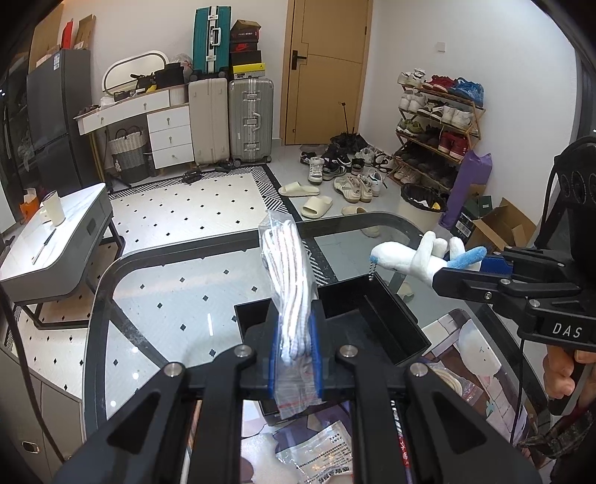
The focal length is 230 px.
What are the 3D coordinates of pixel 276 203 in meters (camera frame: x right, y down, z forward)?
(-0.123, -0.263, 1.337)

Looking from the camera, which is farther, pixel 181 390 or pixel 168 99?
pixel 168 99

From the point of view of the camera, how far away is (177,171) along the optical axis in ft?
5.42

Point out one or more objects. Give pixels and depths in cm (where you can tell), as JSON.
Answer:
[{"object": "wooden door", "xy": [328, 71], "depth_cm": 179.3}, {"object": "shoe rack", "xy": [436, 127], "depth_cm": 130.3}, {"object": "glass table", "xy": [157, 294]}, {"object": "toy", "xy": [410, 257], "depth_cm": 15.3}, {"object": "open black box", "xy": [376, 324], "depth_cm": 26.7}]

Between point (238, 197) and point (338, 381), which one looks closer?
point (338, 381)

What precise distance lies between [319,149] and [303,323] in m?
2.38

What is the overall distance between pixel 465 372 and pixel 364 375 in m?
0.30

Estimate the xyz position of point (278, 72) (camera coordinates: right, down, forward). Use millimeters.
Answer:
(-171, -1648, 1695)

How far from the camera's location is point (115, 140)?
123.7cm

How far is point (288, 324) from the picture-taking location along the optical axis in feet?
0.32

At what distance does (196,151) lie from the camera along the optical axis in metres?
1.56

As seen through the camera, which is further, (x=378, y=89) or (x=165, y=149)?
(x=378, y=89)

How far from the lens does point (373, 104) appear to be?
1989mm

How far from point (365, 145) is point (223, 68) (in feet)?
5.09

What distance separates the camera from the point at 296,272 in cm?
12.0

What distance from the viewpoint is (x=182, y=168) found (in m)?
1.65

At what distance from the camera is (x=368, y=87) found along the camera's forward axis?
1.95 metres

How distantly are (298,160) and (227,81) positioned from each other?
3.066 ft
